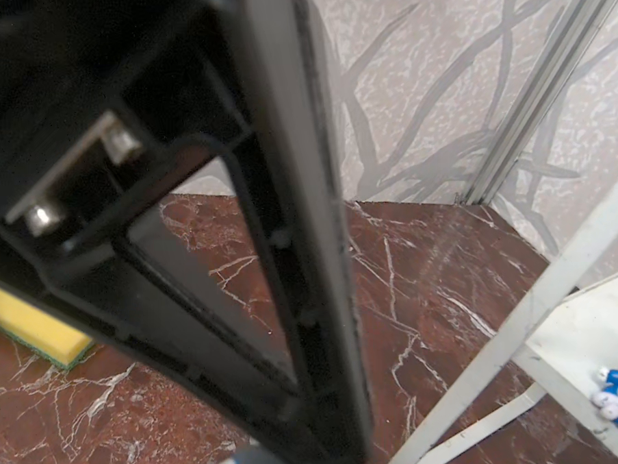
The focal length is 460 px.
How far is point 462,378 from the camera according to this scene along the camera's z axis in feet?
0.867

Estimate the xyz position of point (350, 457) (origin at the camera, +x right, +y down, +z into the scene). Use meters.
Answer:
(0.007, 0.039, 0.086)

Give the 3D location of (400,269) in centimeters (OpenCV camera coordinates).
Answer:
(9.8, 4.3, 56.5)

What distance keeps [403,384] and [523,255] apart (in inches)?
13.13

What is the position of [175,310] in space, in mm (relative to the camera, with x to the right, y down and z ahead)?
(-27, 15, 88)

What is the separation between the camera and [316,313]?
7.4cm

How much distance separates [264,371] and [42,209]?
5.2 cm

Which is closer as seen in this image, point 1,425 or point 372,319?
point 1,425

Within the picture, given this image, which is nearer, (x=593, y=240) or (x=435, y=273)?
(x=593, y=240)

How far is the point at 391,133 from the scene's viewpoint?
709 mm

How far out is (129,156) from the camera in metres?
0.063

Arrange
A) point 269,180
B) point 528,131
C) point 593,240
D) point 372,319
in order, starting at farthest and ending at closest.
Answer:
point 528,131 > point 372,319 > point 593,240 > point 269,180

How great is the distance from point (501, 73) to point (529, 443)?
477 millimetres

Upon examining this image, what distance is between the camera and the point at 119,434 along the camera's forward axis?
0.297 metres

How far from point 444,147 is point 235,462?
718mm

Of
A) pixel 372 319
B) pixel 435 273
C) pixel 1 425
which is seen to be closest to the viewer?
pixel 1 425

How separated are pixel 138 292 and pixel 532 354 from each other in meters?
0.209

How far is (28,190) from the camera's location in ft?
0.203

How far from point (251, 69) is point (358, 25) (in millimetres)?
583

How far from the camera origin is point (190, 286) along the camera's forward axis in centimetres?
9.5

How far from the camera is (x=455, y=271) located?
60.1 centimetres

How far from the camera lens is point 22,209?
0.066 meters

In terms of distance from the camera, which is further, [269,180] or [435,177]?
[435,177]
